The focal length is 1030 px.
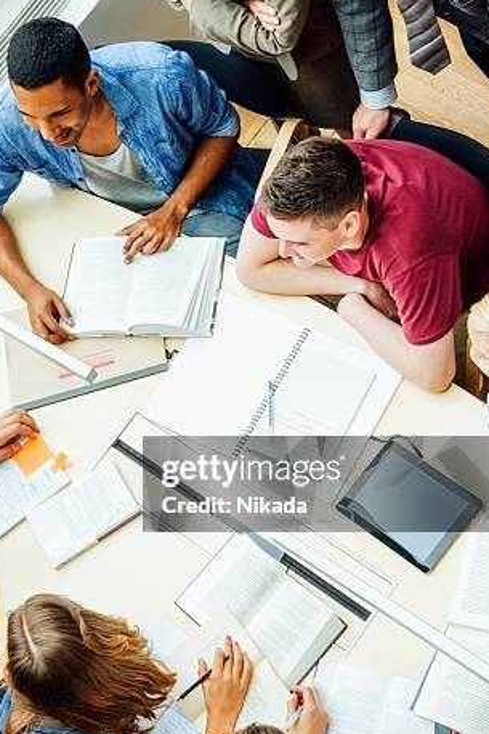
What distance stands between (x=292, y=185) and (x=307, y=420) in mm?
485

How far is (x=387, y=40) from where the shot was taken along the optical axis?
91.9 inches

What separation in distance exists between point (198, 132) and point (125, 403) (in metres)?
0.72

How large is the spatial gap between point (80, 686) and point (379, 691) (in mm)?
542

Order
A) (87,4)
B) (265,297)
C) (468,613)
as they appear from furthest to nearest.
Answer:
(87,4) > (265,297) > (468,613)

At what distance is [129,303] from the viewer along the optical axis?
231 cm

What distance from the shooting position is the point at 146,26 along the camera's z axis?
10.4 ft

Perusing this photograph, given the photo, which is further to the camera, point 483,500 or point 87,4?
point 87,4

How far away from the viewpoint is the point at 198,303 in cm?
228

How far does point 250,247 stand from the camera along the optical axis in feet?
7.37

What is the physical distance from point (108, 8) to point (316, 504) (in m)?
1.69

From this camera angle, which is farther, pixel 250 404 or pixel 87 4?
pixel 87 4

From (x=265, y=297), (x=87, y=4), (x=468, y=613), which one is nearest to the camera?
(x=468, y=613)

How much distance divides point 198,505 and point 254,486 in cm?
12

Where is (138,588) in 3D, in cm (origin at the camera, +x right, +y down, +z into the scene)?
(-21, 45, 208)

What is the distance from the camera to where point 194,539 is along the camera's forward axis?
6.92ft

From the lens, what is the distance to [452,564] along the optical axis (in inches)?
78.4

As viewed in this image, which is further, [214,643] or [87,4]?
[87,4]

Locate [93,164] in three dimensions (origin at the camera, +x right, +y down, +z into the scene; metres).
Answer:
(-0.36, -0.49, 2.45)

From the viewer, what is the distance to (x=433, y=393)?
2131mm

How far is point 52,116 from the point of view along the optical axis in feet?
7.11

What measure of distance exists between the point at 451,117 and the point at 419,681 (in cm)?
195

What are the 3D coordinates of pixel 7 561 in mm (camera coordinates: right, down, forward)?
(-495, 406, 2149)
